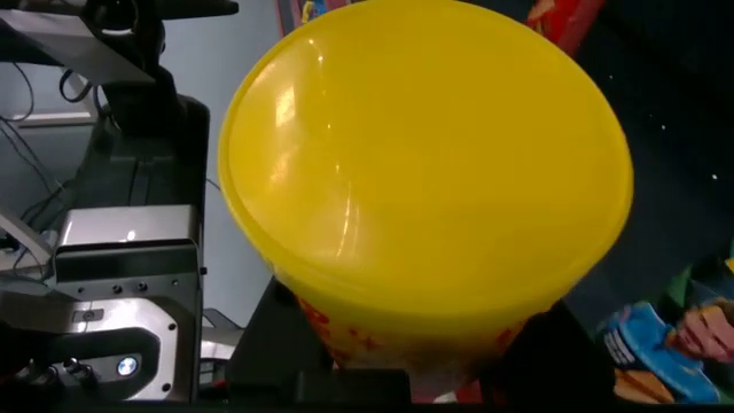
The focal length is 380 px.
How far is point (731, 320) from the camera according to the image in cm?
16.2

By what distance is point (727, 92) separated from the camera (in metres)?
0.354
